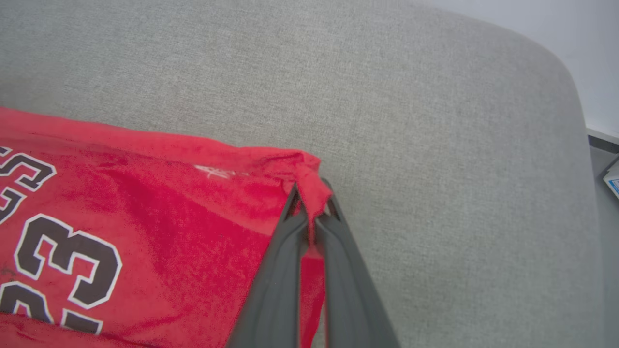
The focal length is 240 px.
1. Compared with the point at (450, 59), is the point at (102, 234) closer to the camera? (Y/N)
Y
2. Compared with the garment near (169, 203), is the point at (346, 17) closer to the camera? (Y/N)
N
3. Compared with the point at (401, 270), is the point at (500, 43) closer to the camera? (Y/N)
N
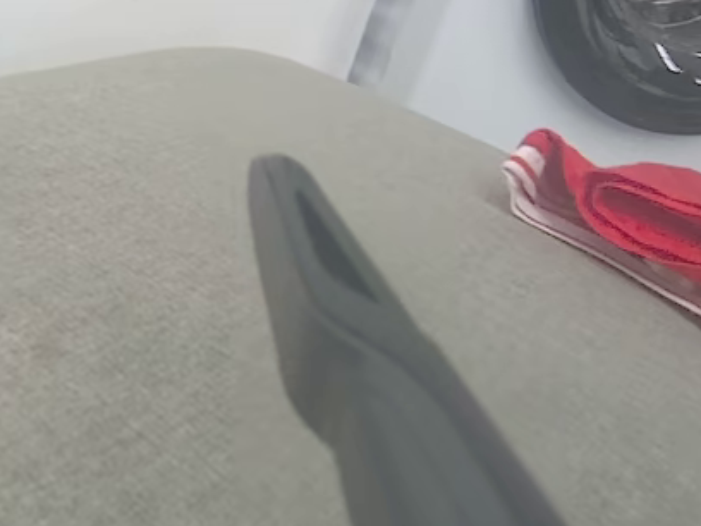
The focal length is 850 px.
4. Compared with the point at (418, 501), is the point at (205, 146) closer to the camera? (Y/N)
N
5. Compared with the point at (420, 420), is the point at (523, 31) closer to the camera? (Y/N)
N
6. Compared with the point at (110, 229), is the point at (633, 12) closer to the camera? (Y/N)
N
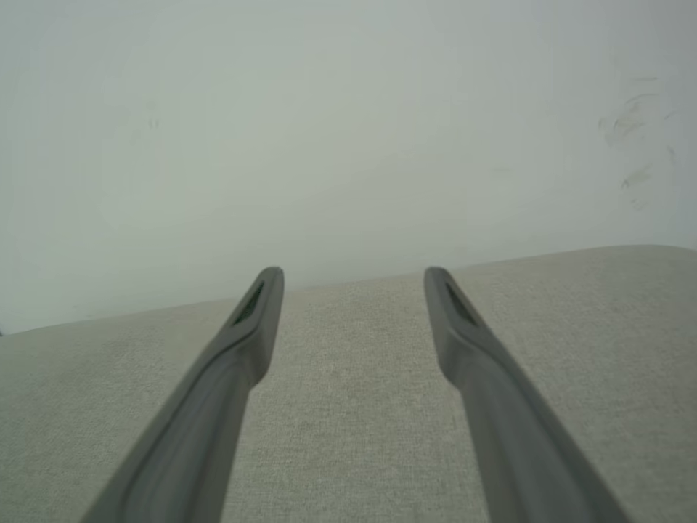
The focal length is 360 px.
7. Compared with the point at (537, 327), is the point at (335, 188) closer to the camera? (Y/N)
N
8. Compared with the point at (189, 335), is the point at (669, 439) closer to the camera? (Y/N)
Y
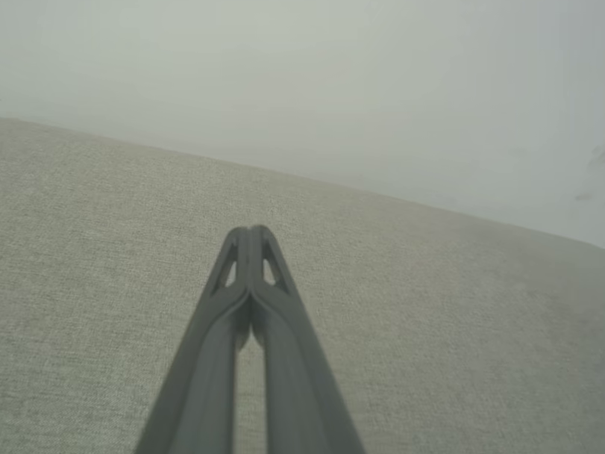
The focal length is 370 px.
9. Compared with the point at (505, 70), is the point at (392, 361) closer to the camera? (Y/N)
Y
10. Compared with the point at (162, 2), is the point at (384, 397) closer to the camera? (Y/N)
Y
